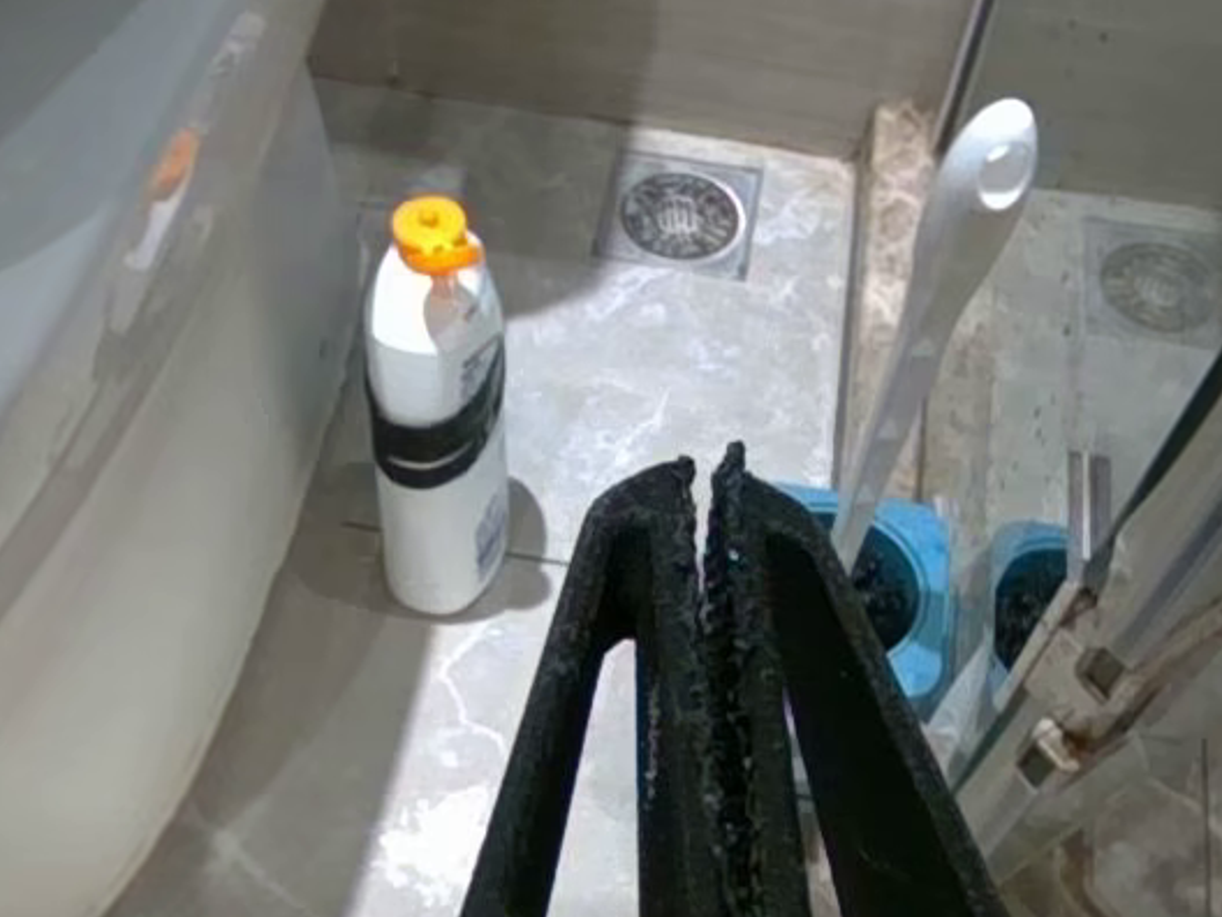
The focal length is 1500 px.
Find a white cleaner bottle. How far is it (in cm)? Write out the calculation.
Location: (436, 415)
Edge pixels: (370, 408), (504, 404)
Size in pixels = √((504 - 370)² + (408 - 404)²) = 134 px
Physical size ≈ 5.9 cm
Depth = focal length × physical size / size in pixels = 1500 × 5.9 / 134 = 66.0 cm
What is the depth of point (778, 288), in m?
0.86
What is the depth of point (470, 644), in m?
0.76
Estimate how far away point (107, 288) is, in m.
0.40
